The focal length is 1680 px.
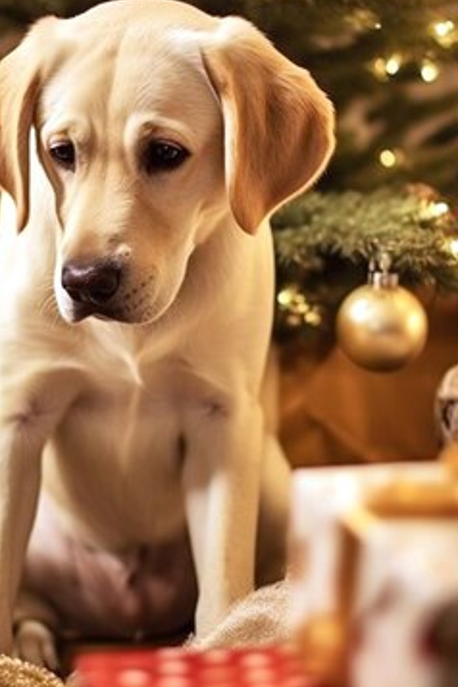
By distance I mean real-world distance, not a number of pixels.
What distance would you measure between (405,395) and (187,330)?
72 centimetres

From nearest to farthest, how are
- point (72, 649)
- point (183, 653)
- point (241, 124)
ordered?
point (183, 653) → point (241, 124) → point (72, 649)

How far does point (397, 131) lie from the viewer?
2.95 metres

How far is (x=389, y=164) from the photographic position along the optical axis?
2813 millimetres

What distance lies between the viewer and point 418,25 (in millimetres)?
2619

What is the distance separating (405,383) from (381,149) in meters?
0.45

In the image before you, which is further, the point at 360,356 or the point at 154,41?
the point at 360,356

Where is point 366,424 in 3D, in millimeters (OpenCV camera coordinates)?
(215, 126, 2629)

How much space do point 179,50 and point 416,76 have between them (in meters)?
0.95

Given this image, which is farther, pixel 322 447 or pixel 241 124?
pixel 322 447

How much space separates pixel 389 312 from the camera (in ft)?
7.63

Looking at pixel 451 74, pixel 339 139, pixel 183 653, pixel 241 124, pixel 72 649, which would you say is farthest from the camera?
pixel 451 74

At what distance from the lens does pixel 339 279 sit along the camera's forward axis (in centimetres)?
253

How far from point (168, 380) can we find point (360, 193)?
710 millimetres

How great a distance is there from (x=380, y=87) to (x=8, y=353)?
39.7 inches

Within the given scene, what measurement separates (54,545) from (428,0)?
1012 mm

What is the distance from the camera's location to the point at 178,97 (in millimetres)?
1895

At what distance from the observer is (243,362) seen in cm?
207

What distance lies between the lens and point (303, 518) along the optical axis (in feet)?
3.56

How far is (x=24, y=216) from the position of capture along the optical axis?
197cm

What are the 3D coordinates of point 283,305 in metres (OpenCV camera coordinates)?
(0.08, -0.06, 2.49)

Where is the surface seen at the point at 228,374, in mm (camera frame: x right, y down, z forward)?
(-1, 38, 2054)

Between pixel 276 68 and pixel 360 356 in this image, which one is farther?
pixel 360 356
